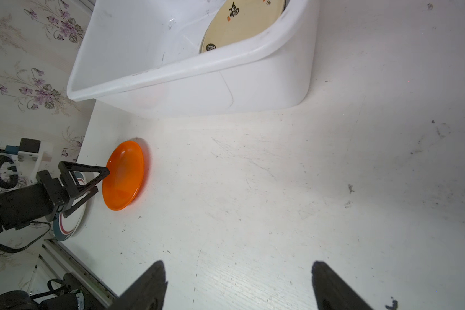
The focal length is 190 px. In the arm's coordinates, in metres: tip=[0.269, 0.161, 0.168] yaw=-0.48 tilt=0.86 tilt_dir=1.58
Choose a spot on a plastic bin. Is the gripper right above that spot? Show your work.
Plastic bin: at (186, 68)
Going straight down, the gripper lands at: (299, 242)
Gap right in the picture ≈ -0.063 m
Gap up in the picture ≈ 0.154 m
Picture right, in the arm's axes = (cos(yaw), sin(yaw)) = (cos(-0.48), sin(-0.48)) = (0.887, -0.462)
Picture up, in the arm's axes = (-sin(yaw), cos(yaw)) = (0.462, 0.887)
Move = gap right × picture right + gap up × picture up = -0.063 × (0.887, -0.462) + 0.154 × (0.462, 0.887) = (0.015, 0.166) m
Goal = tip + move = (0.269, 0.161) + (0.015, 0.166) = (0.284, 0.327) m
Length of the move = √(0.015² + 0.166²) = 0.167 m
Lined up (within 0.02 m)? 0.167 ≥ 0.02, so no
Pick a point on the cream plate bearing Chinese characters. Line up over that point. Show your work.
Cream plate bearing Chinese characters: at (241, 23)
Going straight down, the gripper lands at: (299, 242)
Gap right in the picture ≈ -0.057 m
Gap up in the picture ≈ 0.313 m
Picture right, in the arm's axes = (cos(yaw), sin(yaw)) = (cos(-0.48), sin(-0.48)) = (0.887, -0.462)
Picture up, in the arm's axes = (-sin(yaw), cos(yaw)) = (0.462, 0.887)
Move = gap right × picture right + gap up × picture up = -0.057 × (0.887, -0.462) + 0.313 × (0.462, 0.887) = (0.094, 0.304) m
Goal = tip + move = (0.269, 0.161) + (0.094, 0.304) = (0.363, 0.465) m
Length of the move = √(0.094² + 0.304²) = 0.318 m
Lined up already (within 0.02 m)? 0.318 ≥ 0.02, so no
